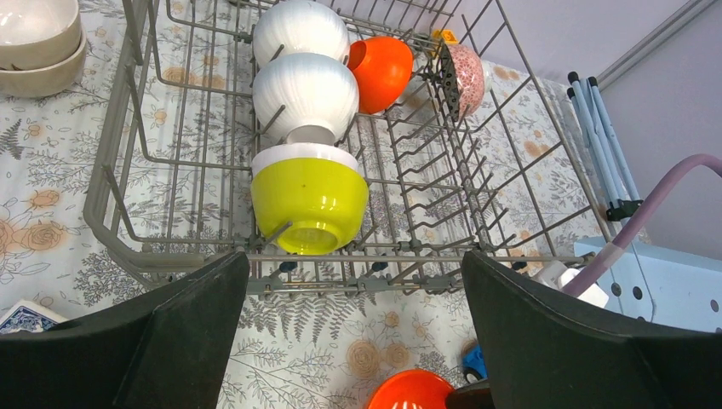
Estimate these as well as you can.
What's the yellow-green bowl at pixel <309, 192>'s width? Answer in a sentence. The span of the yellow-green bowl at pixel <309, 192> from edge to edge is 0.101 m.
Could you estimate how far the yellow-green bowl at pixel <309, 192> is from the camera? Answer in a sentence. The z-distance from the camera to the yellow-green bowl at pixel <309, 192> is 0.306 m.
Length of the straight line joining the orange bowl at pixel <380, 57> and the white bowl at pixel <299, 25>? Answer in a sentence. The orange bowl at pixel <380, 57> and the white bowl at pixel <299, 25> sit about 0.118 m from each other.
